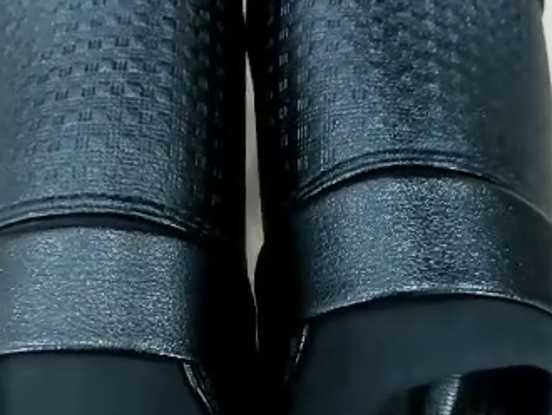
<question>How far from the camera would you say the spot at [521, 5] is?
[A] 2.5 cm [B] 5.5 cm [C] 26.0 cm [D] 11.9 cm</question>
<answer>D</answer>
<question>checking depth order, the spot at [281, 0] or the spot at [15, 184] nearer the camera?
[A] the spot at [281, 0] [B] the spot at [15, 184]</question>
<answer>B</answer>
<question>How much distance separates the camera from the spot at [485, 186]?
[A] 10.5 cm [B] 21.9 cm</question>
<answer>A</answer>
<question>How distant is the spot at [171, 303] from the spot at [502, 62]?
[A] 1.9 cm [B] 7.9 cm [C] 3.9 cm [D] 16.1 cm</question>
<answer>B</answer>
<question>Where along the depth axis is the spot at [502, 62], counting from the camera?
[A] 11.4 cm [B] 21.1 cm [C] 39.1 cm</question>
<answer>A</answer>
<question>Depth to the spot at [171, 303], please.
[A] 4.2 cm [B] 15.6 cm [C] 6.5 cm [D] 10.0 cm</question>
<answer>D</answer>
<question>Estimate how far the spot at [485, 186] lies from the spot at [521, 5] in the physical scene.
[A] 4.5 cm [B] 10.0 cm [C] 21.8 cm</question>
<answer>A</answer>
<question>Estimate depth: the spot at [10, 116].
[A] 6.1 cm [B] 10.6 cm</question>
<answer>B</answer>
